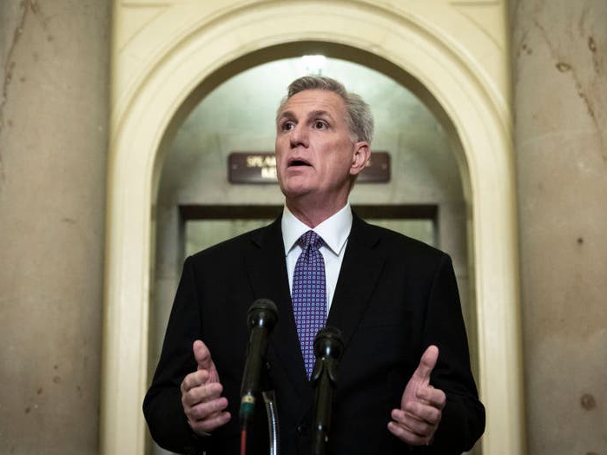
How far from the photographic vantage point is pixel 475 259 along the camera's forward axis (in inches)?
147

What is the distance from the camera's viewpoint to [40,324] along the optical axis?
322 centimetres

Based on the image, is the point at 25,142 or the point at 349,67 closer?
the point at 25,142

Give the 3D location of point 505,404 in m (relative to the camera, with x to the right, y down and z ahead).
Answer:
(0.95, 0.83, 3.52)

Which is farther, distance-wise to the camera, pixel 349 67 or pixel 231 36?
pixel 349 67

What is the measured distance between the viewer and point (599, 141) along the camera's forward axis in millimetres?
3296

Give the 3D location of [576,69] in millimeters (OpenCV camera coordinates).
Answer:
(1232, -712, 3390)

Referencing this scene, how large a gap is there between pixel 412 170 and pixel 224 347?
13.4ft

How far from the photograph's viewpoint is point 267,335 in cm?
149

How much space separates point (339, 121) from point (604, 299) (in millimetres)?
1529

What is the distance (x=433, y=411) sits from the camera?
1.65 metres

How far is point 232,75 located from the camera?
4070 mm

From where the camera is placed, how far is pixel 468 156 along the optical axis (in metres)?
3.79

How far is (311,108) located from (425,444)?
3.54 ft

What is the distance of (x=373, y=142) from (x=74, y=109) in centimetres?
297

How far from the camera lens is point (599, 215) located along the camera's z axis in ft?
10.6

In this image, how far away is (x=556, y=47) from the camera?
3.45m

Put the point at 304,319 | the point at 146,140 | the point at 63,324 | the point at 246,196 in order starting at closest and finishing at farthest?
the point at 304,319, the point at 63,324, the point at 146,140, the point at 246,196

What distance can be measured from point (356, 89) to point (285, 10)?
2.23 meters

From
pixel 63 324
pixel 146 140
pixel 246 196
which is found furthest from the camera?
pixel 246 196

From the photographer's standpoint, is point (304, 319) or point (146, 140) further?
point (146, 140)

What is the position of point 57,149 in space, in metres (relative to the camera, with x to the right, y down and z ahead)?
(-1.10, -0.35, 3.39)

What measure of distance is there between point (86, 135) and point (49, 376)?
1.10 metres
